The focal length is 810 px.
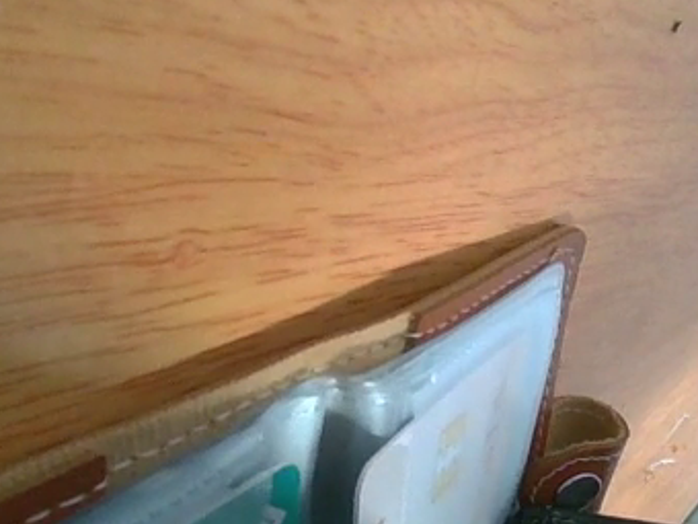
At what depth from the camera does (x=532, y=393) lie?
13.5 centimetres

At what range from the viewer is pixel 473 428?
0.371 ft

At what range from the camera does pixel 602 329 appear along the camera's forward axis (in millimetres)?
180

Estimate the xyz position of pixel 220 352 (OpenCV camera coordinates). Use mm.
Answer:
(-13, 9, 79)

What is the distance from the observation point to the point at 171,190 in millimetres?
68

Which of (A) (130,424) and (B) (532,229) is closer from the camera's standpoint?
(A) (130,424)

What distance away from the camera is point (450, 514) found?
114mm

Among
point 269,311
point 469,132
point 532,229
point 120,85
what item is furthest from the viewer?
point 532,229

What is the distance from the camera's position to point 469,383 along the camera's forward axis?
107 mm

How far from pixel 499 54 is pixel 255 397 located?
5.5 cm

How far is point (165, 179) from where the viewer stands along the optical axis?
0.222 feet

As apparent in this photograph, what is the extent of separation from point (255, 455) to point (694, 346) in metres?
0.234

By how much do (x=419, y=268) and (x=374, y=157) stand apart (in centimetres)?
2.1

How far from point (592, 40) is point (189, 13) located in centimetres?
8.2

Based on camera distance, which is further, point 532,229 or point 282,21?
point 532,229

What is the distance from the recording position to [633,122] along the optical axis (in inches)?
6.08

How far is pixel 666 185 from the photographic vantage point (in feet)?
0.608

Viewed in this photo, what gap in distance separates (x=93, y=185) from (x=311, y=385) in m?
0.034

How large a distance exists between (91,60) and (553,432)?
124 millimetres

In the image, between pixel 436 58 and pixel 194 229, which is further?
pixel 436 58

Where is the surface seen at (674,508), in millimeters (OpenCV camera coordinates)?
(148, 112, 355)

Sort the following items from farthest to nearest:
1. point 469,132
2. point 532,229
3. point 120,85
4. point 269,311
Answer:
1. point 532,229
2. point 469,132
3. point 269,311
4. point 120,85

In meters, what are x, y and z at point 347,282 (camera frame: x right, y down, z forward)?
(0.000, 0.002, 0.093)
